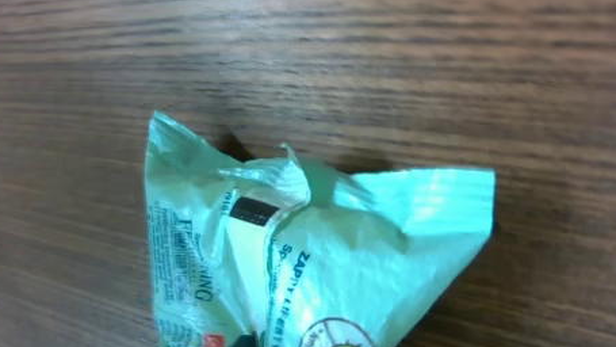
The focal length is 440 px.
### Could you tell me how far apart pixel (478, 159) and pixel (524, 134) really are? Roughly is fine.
~10 mm

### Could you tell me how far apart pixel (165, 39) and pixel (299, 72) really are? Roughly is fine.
~44 mm

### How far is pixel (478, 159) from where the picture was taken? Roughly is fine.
~92 mm

